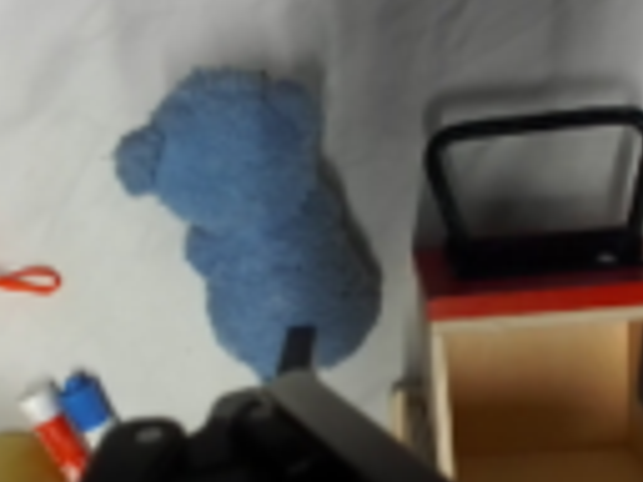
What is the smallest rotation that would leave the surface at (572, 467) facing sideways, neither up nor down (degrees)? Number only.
3
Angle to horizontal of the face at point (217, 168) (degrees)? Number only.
9
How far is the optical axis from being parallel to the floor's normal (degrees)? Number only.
17
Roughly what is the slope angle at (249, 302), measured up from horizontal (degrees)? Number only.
13
